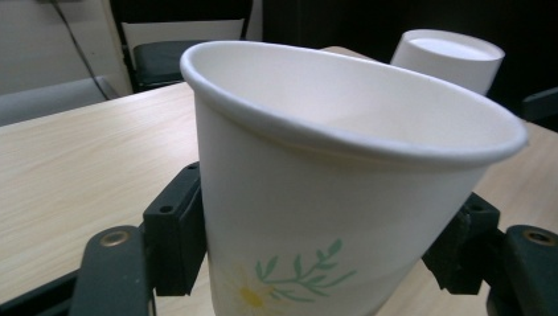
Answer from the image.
Input: Report the depth value at the cup at pixel (329, 198). I need it in centimeters. Reply in plain English.
Output: Roughly 4.7 centimetres from the viewpoint.
Input: Would you say point (90, 233) or point (524, 278) is farther from the camera? Reply in plain English.
Output: Point (90, 233) is the more distant one.
Input: Of point (526, 179) and point (509, 304), which has the smaller depth? Reply in plain English.
Output: Point (509, 304) is closer.
Input: Find the difference in distance from the camera, point (545, 172) versus point (487, 234). I need it in centimeters. Reply in plain English.
Output: 31.0 centimetres farther.
Input: Estimate the camera's range to point (196, 259). I need it in centimeters. Reply in plain English.
Output: Approximately 7.8 centimetres.
